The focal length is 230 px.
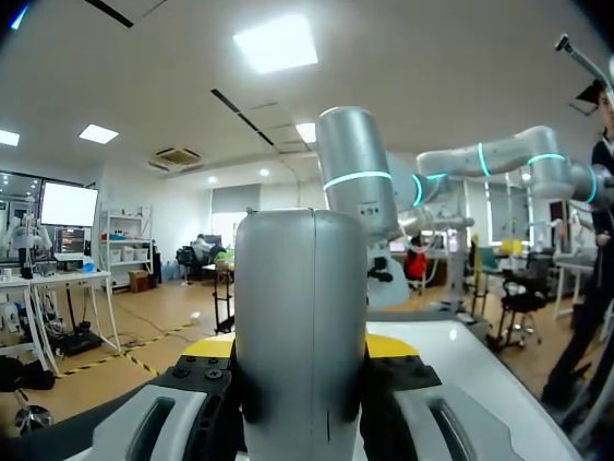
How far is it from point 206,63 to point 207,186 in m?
4.222

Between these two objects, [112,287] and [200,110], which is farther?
[112,287]

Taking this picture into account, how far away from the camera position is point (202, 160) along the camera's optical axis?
4097mm

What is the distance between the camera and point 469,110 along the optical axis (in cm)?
211.3

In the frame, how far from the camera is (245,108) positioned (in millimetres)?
2478

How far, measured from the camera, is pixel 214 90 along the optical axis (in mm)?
1991

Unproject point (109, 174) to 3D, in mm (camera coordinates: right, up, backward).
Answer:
(-3787, 1117, -3139)

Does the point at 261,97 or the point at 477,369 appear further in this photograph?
the point at 261,97

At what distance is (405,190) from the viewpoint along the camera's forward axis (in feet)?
1.251

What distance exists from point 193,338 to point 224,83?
264.1 centimetres

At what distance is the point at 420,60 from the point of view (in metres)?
1.512

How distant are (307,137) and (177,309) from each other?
3223 millimetres

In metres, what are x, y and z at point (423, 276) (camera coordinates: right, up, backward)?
(2.011, -0.787, -3.569)

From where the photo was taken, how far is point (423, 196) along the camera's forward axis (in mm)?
624

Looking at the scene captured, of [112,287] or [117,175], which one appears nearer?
[112,287]

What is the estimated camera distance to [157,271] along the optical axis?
4.242 m

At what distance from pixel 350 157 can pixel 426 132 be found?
3.479m

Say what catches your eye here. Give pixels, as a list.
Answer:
- probe [299, 282]
